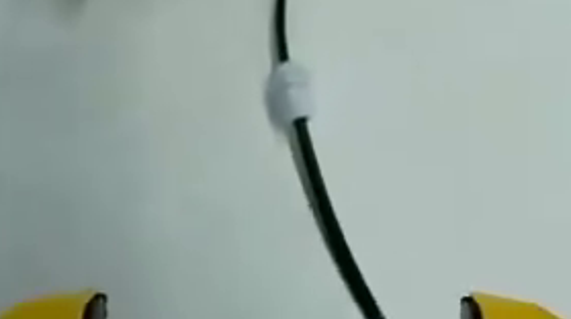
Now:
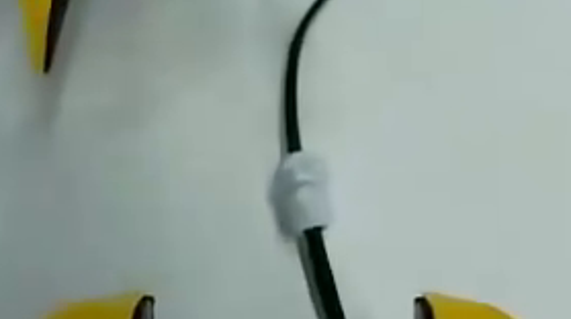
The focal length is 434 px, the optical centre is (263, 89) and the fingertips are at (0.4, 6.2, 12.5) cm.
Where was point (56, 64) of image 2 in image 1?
out of view
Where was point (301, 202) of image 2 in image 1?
[290, 98]
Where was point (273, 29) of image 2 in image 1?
out of view
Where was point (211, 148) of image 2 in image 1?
[215, 60]
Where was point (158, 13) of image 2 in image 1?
out of view
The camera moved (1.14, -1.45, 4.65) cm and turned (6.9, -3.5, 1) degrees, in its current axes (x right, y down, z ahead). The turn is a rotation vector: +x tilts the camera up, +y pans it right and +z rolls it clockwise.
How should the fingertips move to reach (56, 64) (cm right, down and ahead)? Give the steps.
Match in image 1: out of view, so can't triangulate
Estimated depth ≈ 24.9 cm
Right of the camera ≈ -12.9 cm
Down from the camera ≈ -1.6 cm
Offset = (right, down, depth) − fingertips = (-12.9, -1.6, 24.9) − (0.4, 6.2, 12.5) = (-13.3, -7.8, 12.4) cm
If I closed now, would that point be between the fingertips? no
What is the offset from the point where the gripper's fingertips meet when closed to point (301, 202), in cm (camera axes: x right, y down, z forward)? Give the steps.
Match in image 1: (290, 98)
Lens distortion: small
With the camera's turn undone = (290, 98) rotated by (-6.9, 3.5, -1) degrees = (318, 150)
Shift in y = 150 − 202 = -52 px
Pixels from centre = 150 − 89 = 61 px
Depth = (focal length × move down − pixels from centre × move ahead) / shift = (434 × (-1.45) − 61 × 4.65) / (-52) = (-629.3 − 283.65) / (-52) = -912.95 / (-52) = 17.6 cm
Right of the camera = (x − centre x) × depth / focal length = (301 − 263) × 17.6 / 434 = 1.5 cm
Down from the camera = (y − centre y) × depth / focal length = (202 − 89) × 17.6 / 434 = 4.6 cm
Offset = (right, down, depth) − fingertips = (1.5, 4.6, 17.6) − (0.4, 6.2, 12.5) = (1.1, -1.6, 5.1) cm
If I closed now, would that point be between the fingertips? no
